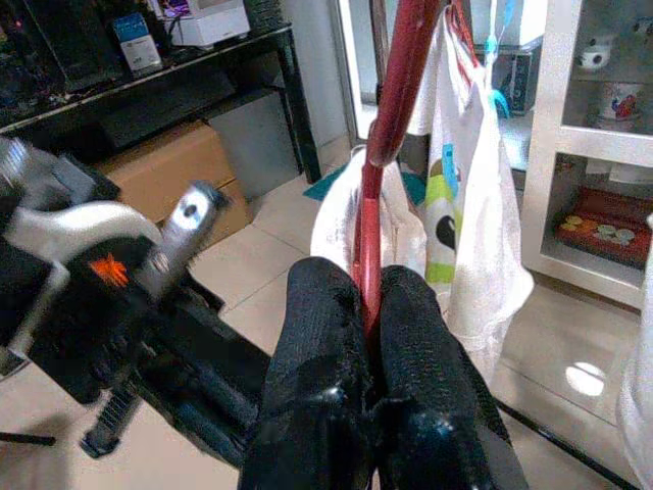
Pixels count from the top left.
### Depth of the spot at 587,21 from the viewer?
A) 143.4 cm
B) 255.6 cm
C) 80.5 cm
C

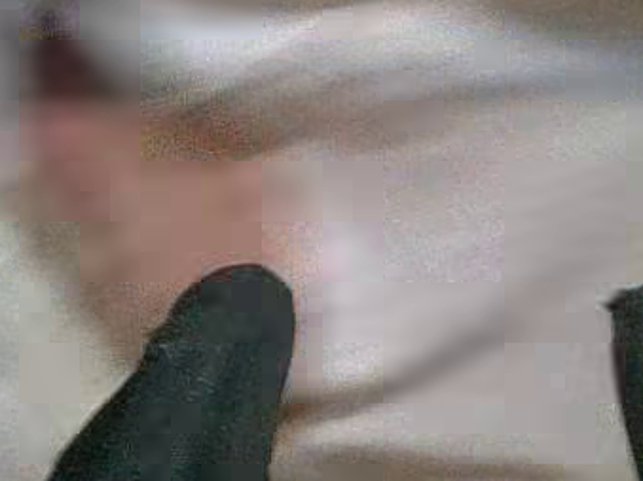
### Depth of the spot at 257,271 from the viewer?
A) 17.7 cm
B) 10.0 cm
B

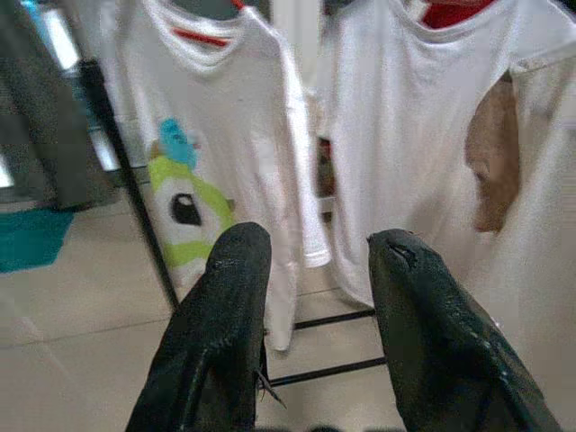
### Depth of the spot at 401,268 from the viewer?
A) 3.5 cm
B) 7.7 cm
B

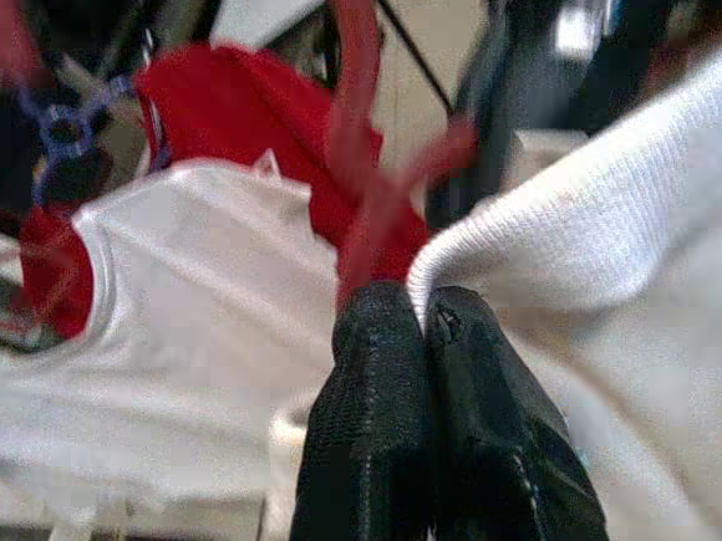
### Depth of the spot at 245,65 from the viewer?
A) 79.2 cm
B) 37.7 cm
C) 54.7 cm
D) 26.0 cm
C

